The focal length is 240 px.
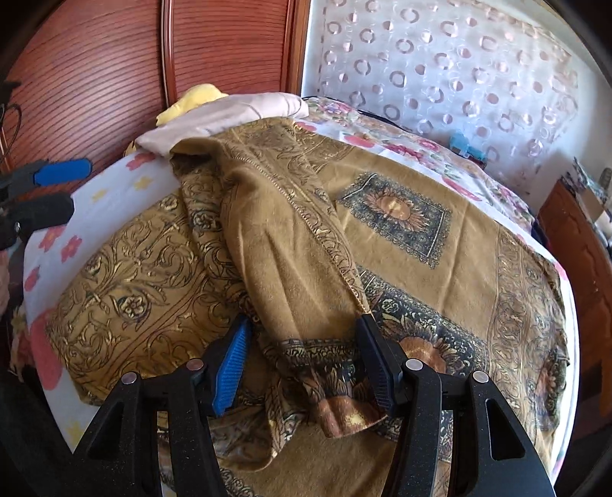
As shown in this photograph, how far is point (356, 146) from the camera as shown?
0.259 m

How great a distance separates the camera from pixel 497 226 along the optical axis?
0.612 ft

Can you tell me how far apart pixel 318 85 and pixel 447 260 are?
2235 millimetres

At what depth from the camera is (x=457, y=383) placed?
0.207 feet

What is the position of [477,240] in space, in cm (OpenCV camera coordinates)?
(15.6, -2.0, 17.0)

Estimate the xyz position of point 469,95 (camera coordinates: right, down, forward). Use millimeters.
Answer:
(1218, -1231, 1079)

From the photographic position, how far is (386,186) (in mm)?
207

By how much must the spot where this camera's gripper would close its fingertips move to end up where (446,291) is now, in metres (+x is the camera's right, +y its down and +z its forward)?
(0.093, -0.017, 0.007)

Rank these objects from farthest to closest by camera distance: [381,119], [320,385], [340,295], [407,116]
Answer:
[407,116], [381,119], [340,295], [320,385]

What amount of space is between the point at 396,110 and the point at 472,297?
196.6 cm

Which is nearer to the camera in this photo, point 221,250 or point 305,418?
point 305,418

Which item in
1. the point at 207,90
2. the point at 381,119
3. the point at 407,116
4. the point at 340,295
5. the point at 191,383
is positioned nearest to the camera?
the point at 191,383

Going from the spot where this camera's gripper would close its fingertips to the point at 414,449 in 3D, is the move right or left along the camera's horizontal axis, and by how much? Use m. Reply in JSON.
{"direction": "right", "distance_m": 0.026}

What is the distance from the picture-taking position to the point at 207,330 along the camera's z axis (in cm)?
11.0

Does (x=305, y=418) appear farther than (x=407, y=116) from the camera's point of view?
No

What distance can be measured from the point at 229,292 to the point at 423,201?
0.188 meters

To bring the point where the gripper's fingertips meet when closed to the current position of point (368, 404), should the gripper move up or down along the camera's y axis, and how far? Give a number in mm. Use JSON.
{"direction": "down", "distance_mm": 25}

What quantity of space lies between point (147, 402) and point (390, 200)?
0.700 feet

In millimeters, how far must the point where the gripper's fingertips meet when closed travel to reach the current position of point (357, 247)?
63

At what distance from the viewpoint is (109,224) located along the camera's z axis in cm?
15.4

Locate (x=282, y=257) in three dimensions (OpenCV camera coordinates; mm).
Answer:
(-10, -3, 108)

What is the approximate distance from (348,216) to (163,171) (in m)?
0.194

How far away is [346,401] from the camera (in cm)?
8.5

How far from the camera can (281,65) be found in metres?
0.897

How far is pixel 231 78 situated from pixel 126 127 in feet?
1.581

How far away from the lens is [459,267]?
5.92 inches
